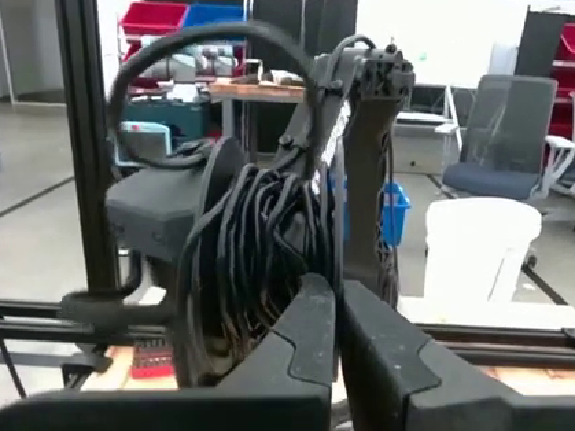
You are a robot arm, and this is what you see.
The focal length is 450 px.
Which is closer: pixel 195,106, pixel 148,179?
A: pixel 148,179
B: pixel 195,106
A

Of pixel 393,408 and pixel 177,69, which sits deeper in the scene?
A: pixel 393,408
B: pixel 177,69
B

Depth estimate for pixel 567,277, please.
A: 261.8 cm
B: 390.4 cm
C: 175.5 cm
A

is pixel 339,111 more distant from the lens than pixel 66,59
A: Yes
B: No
B

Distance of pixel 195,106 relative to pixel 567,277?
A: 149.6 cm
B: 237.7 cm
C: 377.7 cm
B

